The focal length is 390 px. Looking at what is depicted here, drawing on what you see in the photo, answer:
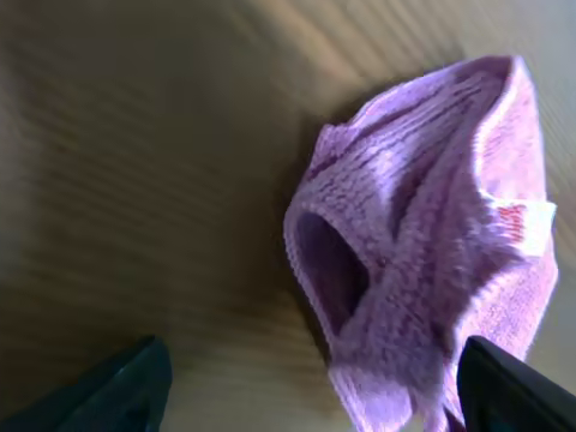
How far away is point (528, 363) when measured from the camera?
0.796 ft

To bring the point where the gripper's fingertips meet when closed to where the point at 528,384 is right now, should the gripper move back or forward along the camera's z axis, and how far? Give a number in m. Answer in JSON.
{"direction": "back", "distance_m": 0.030}

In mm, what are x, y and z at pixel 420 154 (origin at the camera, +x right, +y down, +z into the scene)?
(43, -20, 123)

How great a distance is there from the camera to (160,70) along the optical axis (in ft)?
0.354

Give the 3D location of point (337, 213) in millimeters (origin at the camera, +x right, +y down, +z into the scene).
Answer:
(15, -1, 113)

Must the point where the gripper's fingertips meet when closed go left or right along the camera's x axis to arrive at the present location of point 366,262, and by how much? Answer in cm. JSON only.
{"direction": "right", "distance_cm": 1.8}

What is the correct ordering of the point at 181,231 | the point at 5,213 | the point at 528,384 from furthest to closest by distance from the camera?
the point at 181,231 → the point at 5,213 → the point at 528,384

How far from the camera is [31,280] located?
3.53 inches

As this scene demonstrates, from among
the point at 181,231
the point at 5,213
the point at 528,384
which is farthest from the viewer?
the point at 181,231

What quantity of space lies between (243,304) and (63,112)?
70 mm

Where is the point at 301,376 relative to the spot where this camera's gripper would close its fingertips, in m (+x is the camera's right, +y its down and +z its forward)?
(0.000, 0.021, 0.038)

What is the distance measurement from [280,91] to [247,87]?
0.012m

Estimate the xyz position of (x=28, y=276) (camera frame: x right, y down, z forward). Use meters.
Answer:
(-0.058, 0.013, 0.089)

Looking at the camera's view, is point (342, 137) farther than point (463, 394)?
Yes

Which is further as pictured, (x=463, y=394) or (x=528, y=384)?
(x=463, y=394)

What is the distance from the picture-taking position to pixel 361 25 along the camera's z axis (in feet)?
0.515

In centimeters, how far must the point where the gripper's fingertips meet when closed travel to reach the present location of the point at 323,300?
2.8

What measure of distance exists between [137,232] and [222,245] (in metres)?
0.025

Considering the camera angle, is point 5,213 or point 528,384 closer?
point 528,384

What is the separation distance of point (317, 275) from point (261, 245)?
0.020 metres

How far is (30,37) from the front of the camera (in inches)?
3.58

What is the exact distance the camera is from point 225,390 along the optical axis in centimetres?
11.6

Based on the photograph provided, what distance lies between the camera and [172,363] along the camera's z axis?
0.107 m

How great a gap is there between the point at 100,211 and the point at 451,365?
0.099m

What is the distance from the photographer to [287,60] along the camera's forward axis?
134 mm

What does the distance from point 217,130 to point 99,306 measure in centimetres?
5.7

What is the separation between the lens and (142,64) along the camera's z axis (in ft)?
0.345
